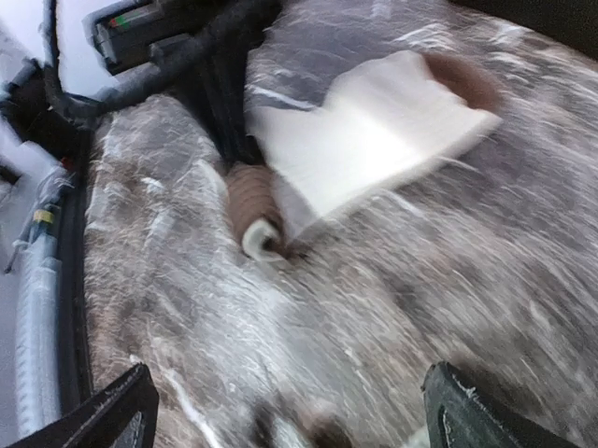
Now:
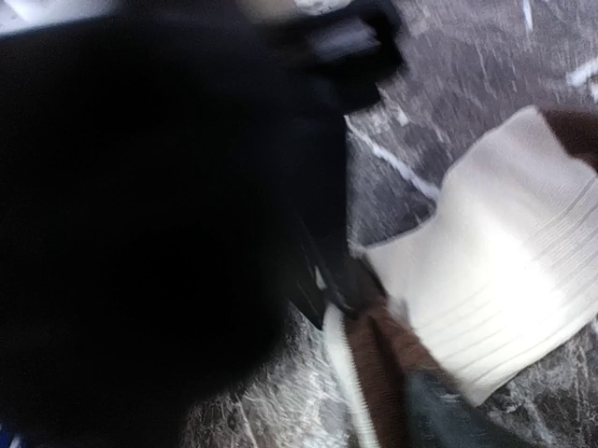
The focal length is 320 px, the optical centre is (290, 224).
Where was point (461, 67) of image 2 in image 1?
[324, 40]
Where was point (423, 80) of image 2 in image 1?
[297, 51]
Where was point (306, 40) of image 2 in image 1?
out of view
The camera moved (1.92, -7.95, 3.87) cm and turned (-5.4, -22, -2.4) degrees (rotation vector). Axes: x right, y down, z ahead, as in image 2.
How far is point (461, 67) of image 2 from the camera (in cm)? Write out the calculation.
In image 1: (324, 40)
Lens distortion: too large to triangulate
Depth by eye ~ 15.5 cm
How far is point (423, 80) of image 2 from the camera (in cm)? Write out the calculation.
In image 1: (297, 51)
Lens distortion: too large to triangulate
Depth by eye ~ 17.3 cm
